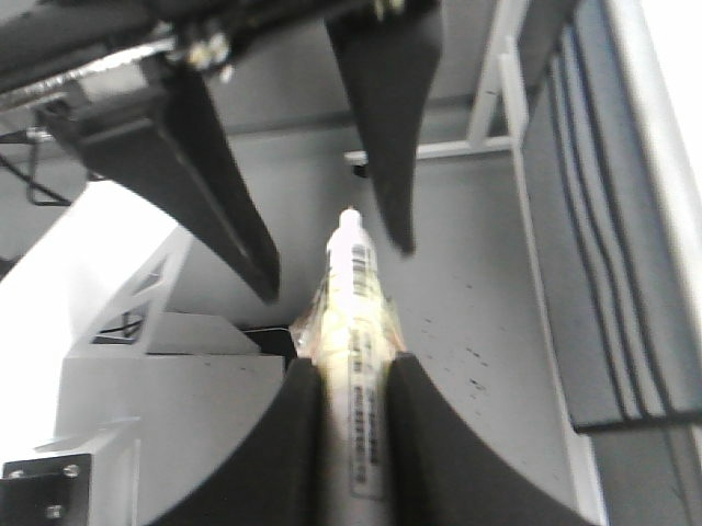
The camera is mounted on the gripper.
The distance from the camera to the point at (506,376) exceeds that to the point at (148,421) by fifty-one centimetres.
The depth of the point at (188,90) exceeds that of the point at (417,407) by three centimetres.
The point at (473,304) sits one hundred fourteen centimetres from the camera.
In this image, the depth of the point at (540,444) is roughly one hundred four centimetres.
From the lens, the point at (306,484) is about eight centimetres away.
distance from the point at (540,444) to the point at (188,90) is roughly one hundred seven centimetres
